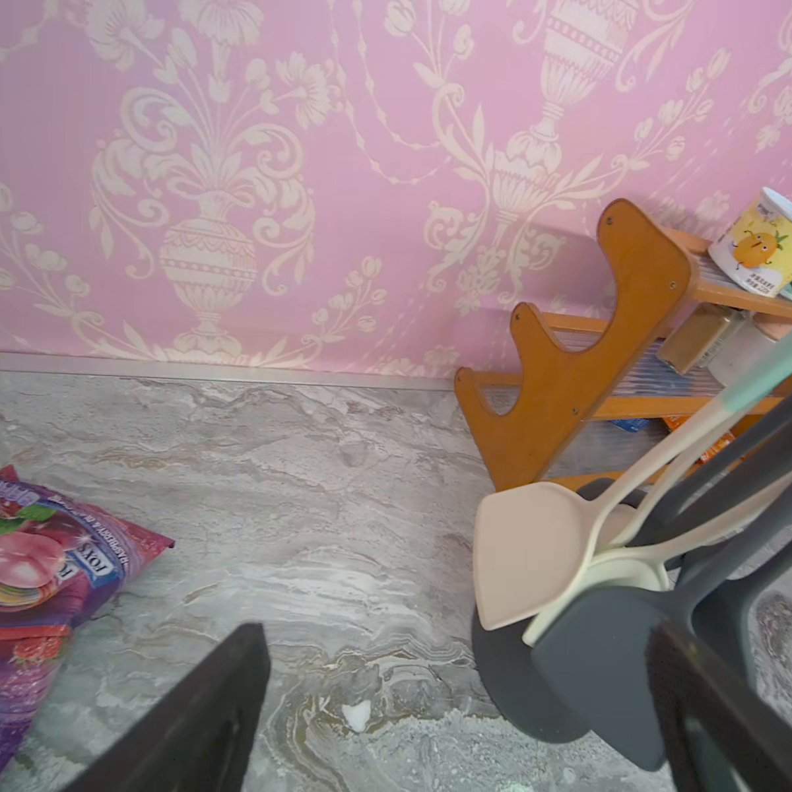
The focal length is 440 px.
Is the gripper currently to the right of the utensil near (536, 534), so that it must move left? Write 1 for yes and 0 for no.
Answer:
0
Is the gripper currently to the right of the can near (774, 240), so that it must move left? Write 1 for yes and 0 for no.
Answer:
0
Does the TCP fall short of the can near (774, 240) after 200 mm along its heading? Write 1 for yes and 0 for no.
Answer:
1
In the wrist camera, up or down from the end effector centerline, how far is the can near (774, 240)? Tell me briefly.
Answer:
Moving 23 mm up aligns it.
Say the depth of the utensil near (536, 534). Tell me briefly.
Answer:
About 312 mm.
